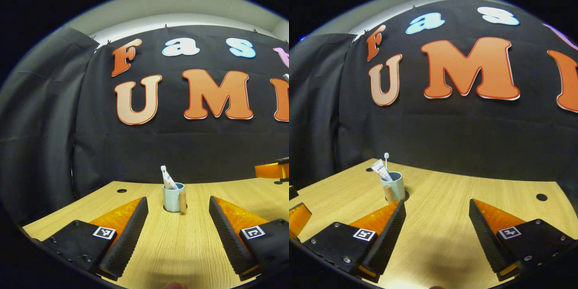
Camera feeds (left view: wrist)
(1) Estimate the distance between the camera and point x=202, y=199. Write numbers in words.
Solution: three hundred eighty millimetres
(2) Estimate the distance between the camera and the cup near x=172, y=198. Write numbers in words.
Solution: three hundred twenty-seven millimetres
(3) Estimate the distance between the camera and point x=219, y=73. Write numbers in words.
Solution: four hundred sixty-one millimetres
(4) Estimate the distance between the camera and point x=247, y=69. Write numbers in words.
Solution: three hundred ninety-eight millimetres
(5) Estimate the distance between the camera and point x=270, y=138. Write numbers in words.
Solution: four hundred sixteen millimetres
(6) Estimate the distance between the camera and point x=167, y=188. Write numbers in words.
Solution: three hundred forty-one millimetres
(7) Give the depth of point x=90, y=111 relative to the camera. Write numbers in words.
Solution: six hundred sixty-one millimetres
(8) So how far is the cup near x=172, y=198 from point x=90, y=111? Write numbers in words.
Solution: six hundred thirty-seven millimetres
